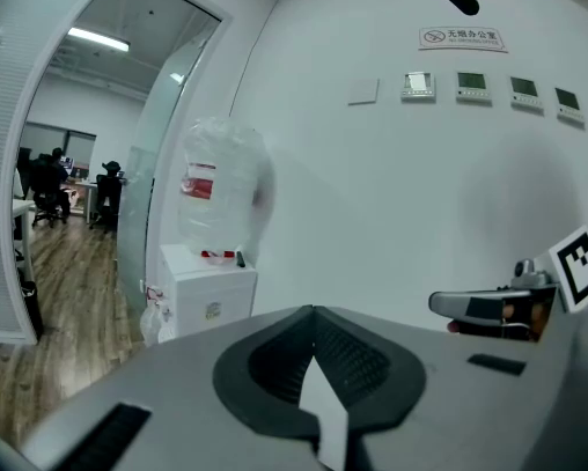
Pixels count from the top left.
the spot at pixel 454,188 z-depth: 26.5 cm
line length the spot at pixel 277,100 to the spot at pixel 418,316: 88.3 cm
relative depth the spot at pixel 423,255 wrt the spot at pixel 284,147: -26.8 cm
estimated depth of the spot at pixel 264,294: 62.1 cm
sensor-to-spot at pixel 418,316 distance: 31.0 cm
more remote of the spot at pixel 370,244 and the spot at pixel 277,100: The spot at pixel 277,100
